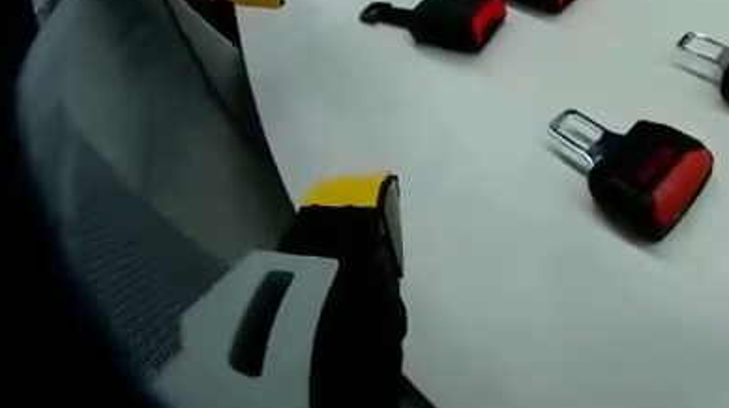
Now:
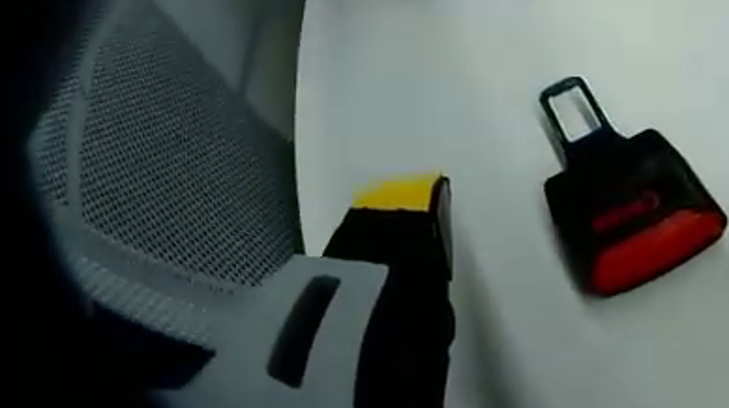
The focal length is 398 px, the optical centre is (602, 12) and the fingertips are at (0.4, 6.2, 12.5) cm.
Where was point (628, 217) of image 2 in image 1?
[660, 166]
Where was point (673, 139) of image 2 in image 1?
[656, 121]
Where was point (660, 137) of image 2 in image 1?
[649, 122]
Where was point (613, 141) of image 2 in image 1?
[617, 137]
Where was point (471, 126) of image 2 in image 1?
[491, 171]
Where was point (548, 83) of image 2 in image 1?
[550, 119]
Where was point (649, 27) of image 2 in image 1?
[596, 71]
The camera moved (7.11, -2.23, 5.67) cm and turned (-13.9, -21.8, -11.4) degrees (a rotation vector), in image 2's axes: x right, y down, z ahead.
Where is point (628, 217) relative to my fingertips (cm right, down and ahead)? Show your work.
In image 1: (660, 166)
Lens distortion: large, but it mostly cancels out here
Without the rotation = (660, 166) rotated by (13.9, 21.8, 11.4) degrees = (796, 98)
Disparity in x = 796 - 628 = 168 px
Pixels from centre = 796 - 602 = 194 px
Depth = (focal length · move right - pixels from centre · move ahead) / disparity = (398 · 7.11 - 194 · 5.67) / 168 = (2829.78 - 1099.98) / 168 = 1729.8 / 168 = 10.3 cm
Right of the camera ≈ 0.7 cm
Down from the camera ≈ 5.9 cm
From the fingertips = (right, down, depth) - fingertips = (0.7, 5.9, 10.3) - (0.4, 6.2, 12.5) = (0.3, -0.3, -2.2) cm
Between the fingers? yes
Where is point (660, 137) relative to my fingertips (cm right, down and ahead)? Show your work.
In image 1: (649, 122)
Lens distortion: small
Without the rotation = (649, 122) rotated by (13.9, 21.8, 11.4) degrees = (796, 53)
Disparity in x = 796 - 660 = 136 px
Pixels from centre = 796 - 602 = 194 px
Depth = (focal length · move right - pixels from centre · move ahead) / disparity = (398 · 7.11 - 194 · 5.67) / 136 = (2829.78 - 1099.98) / 136 = 1729.8 / 136 = 12.7 cm
Right of the camera ≈ 1.9 cm
Down from the camera ≈ 4.2 cm
From the fingertips = (right, down, depth) - fingertips = (1.9, 4.2, 12.7) - (0.4, 6.2, 12.5) = (1.5, -2.0, 0.2) cm
Between the fingers? no
